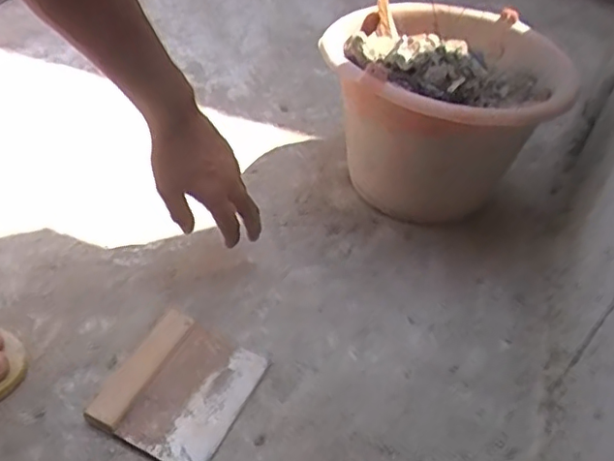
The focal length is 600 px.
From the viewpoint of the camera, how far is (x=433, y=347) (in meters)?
0.595

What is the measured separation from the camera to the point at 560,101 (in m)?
0.629

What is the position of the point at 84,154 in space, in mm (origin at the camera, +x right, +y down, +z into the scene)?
(-354, -121, 950)

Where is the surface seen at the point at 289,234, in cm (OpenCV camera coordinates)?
(-2.1, 0.5, 68.9)

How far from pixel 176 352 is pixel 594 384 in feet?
1.154

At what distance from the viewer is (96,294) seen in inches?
23.74

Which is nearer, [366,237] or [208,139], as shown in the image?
[208,139]

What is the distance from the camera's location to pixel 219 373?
1.782ft

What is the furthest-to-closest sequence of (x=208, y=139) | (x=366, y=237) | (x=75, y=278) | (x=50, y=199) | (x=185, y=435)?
(x=50, y=199) > (x=366, y=237) > (x=75, y=278) > (x=208, y=139) > (x=185, y=435)

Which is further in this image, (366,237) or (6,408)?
(366,237)

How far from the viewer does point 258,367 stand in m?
0.555

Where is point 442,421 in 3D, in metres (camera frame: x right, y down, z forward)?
(0.119, 0.169, 0.529)

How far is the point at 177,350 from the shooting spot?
0.559 meters

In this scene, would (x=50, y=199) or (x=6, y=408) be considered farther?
(x=50, y=199)

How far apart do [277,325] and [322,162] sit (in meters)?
0.285

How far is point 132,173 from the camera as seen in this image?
91.5 centimetres

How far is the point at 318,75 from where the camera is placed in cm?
97.6

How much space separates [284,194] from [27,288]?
1.026 feet

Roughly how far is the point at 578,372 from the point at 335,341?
21.8 centimetres

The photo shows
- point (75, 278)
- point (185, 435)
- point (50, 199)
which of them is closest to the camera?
point (185, 435)

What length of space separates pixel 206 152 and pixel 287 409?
243 mm

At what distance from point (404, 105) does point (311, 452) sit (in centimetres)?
32.7

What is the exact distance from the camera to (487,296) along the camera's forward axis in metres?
0.644
